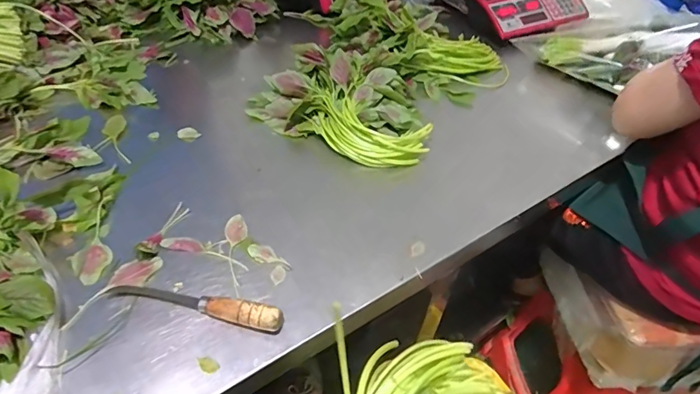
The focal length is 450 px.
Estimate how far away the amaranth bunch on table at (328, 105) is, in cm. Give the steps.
Edges: (266, 77), (428, 137)
Actual span across the view ≈ 29.3 cm
Apparent span = √((428 - 266)² + (137 - 77)²) = 173 px
Depth = focal length × actual span / apparent span = 450 × 29.3 / 173 = 76.2 cm
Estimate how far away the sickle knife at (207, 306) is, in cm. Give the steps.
Edges: (117, 286), (282, 325)
Actual span across the view ≈ 19.3 cm
Apparent span = √((282 - 117)² + (325 - 286)²) = 170 px
Depth = focal length × actual span / apparent span = 450 × 19.3 / 170 = 51.1 cm
